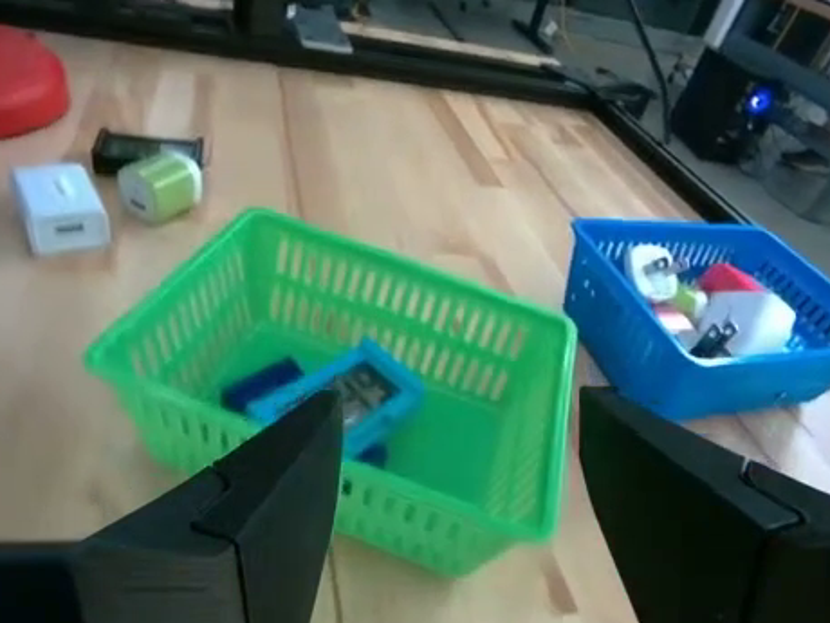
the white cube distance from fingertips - 0.267 m.
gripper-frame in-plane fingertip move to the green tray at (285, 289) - Left by 0.073 m / down by 0.028 m.
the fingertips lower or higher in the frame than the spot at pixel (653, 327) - Lower.
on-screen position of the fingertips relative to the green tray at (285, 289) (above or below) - Below.
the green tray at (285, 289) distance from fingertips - 0.185 m.
